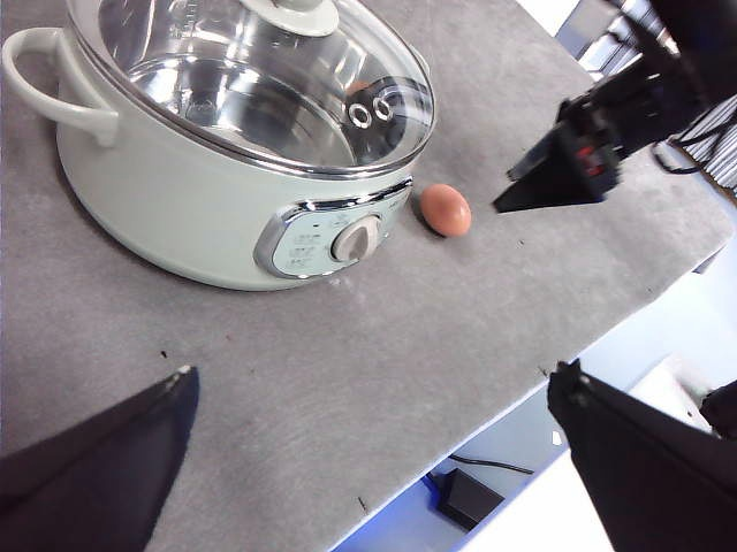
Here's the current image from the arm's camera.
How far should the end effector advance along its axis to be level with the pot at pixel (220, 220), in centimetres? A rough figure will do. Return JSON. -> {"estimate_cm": 18}
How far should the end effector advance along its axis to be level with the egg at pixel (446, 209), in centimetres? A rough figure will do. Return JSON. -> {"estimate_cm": 38}
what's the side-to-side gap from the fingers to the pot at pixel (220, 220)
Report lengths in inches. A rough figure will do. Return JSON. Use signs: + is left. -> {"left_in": 4}
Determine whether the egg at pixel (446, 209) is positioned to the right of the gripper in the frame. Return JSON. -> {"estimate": true}
